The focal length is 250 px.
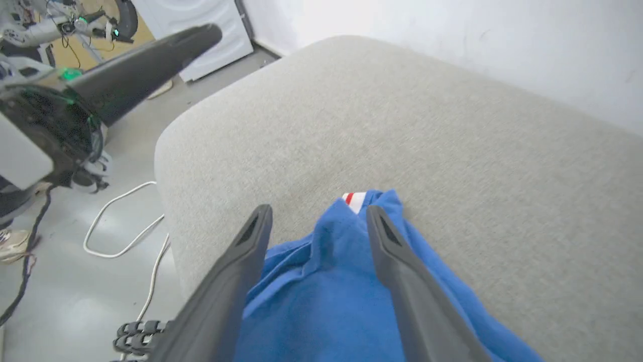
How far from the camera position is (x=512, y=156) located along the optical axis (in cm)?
23.8

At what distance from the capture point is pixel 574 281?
156 millimetres

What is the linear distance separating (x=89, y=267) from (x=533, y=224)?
125.6 cm

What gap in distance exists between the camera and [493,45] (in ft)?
1.472

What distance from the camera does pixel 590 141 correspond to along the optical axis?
22.8cm

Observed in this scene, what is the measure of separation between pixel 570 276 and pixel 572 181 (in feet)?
0.305

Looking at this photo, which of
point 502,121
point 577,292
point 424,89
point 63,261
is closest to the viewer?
point 577,292

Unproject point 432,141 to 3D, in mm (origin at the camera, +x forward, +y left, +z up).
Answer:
(275, -123, 65)

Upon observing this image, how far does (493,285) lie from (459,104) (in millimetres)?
237

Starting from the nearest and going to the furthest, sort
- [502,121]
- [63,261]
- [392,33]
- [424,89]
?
1. [502,121]
2. [424,89]
3. [392,33]
4. [63,261]

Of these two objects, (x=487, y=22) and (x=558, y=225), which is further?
(x=487, y=22)

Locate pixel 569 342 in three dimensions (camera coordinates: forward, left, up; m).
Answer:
(0.137, -0.146, -0.084)

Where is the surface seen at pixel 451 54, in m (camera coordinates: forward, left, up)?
(0.530, -0.281, 0.315)

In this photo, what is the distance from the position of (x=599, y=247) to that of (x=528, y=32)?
0.408 metres

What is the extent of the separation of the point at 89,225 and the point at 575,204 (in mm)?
1450

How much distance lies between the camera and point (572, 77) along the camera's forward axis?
373 mm

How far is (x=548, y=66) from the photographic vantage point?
393 mm

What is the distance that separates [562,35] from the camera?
0.353 m

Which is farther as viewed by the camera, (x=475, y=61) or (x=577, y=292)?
(x=475, y=61)

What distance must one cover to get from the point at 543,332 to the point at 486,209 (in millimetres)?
96

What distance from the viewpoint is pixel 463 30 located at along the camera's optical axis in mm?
480

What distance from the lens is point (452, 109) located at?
12.03 inches

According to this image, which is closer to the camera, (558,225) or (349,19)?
(558,225)
